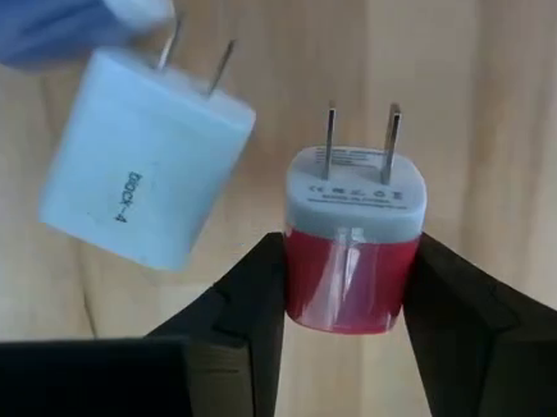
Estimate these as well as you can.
1. Reading this image like a line of Arabic text, which would you reach first, the light blue charger or the red charger plug?
the red charger plug
2. If someone named the wrong side of the light blue charger for the red charger plug from the camera's view, which side would the error say: right or left?
left
3. Would the red charger plug have a smaller row number than the light blue charger in an image array where row 0 is the top?
no
4. If y counts upward from the bottom of the image, does max(y of the red charger plug, y of the light blue charger) equal the y of the red charger plug?
no
